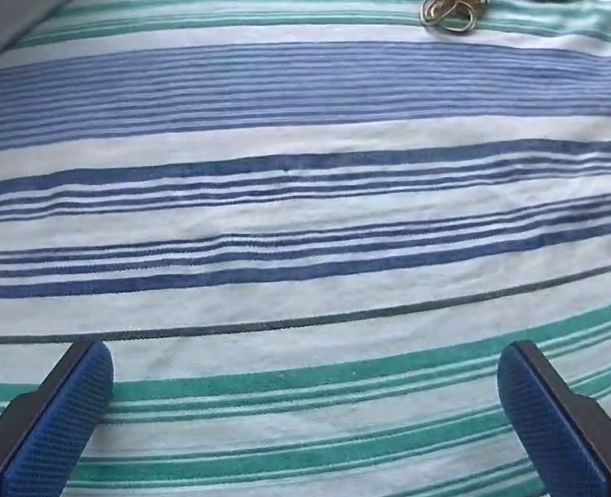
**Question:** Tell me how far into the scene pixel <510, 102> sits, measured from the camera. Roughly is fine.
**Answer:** about 184 millimeters

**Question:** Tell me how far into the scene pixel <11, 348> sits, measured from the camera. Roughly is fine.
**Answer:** about 114 millimeters

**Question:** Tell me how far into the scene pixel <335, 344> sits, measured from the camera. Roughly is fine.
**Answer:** about 126 millimeters

